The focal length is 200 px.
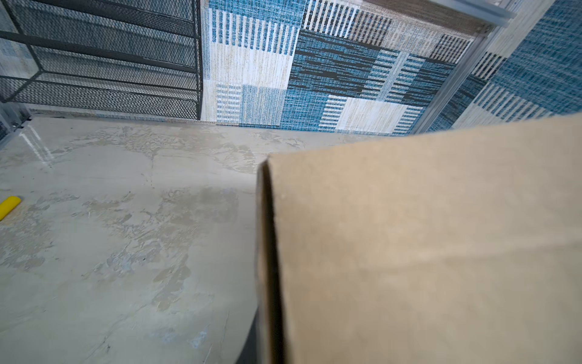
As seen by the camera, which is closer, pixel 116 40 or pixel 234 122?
pixel 116 40

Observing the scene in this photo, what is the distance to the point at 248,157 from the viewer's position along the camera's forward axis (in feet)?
1.689

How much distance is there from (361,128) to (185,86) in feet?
1.953

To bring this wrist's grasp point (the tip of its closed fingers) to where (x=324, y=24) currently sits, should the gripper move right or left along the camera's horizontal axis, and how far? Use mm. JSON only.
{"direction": "right", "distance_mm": 115}

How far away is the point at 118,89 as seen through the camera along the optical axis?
47.1 centimetres

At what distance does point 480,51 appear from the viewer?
0.618 metres

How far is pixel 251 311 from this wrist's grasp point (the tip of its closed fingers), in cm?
23.7

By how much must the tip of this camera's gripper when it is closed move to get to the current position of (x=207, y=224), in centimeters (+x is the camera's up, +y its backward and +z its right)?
(-3.2, -27.2, -12.9)

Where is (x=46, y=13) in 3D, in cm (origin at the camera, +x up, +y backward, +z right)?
(27.9, -37.1, -42.7)

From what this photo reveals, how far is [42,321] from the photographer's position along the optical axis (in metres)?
0.238

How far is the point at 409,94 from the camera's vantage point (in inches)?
27.83

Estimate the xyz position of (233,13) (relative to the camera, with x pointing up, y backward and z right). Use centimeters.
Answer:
(34.0, -45.8, -10.3)

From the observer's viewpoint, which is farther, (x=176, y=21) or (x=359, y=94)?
(x=359, y=94)

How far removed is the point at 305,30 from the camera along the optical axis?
1.677ft

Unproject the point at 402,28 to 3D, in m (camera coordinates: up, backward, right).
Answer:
(0.377, -0.556, 0.337)

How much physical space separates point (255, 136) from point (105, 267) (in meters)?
0.412

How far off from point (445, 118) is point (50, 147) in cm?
110.7

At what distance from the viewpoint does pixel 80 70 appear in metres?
0.443

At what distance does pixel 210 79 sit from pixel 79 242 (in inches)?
16.49

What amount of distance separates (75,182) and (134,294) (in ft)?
0.792

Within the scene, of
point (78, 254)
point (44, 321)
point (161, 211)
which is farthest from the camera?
point (161, 211)

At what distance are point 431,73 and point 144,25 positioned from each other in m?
0.819

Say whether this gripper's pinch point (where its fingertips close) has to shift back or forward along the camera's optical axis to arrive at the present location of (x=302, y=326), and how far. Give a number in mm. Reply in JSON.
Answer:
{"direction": "back", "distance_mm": 42}

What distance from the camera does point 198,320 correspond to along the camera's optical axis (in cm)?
27.0

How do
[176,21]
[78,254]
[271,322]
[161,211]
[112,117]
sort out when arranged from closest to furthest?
1. [271,322]
2. [78,254]
3. [161,211]
4. [176,21]
5. [112,117]

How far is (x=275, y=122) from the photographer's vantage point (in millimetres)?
657

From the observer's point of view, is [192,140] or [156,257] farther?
[192,140]
